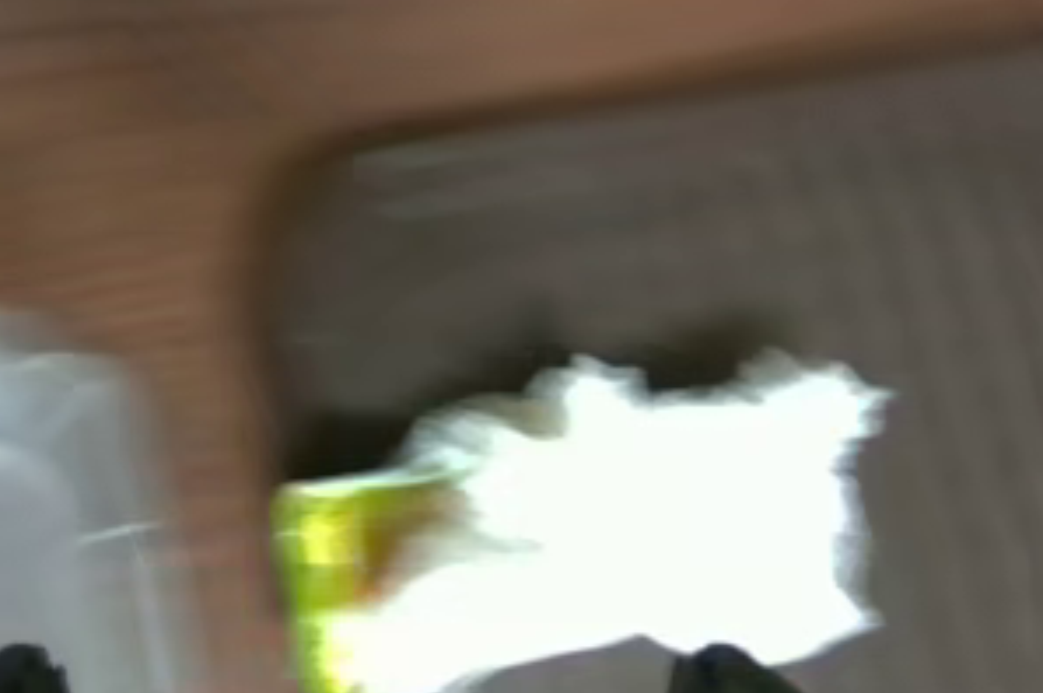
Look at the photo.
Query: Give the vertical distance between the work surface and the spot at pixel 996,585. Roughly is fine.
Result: Roughly 0.00 metres
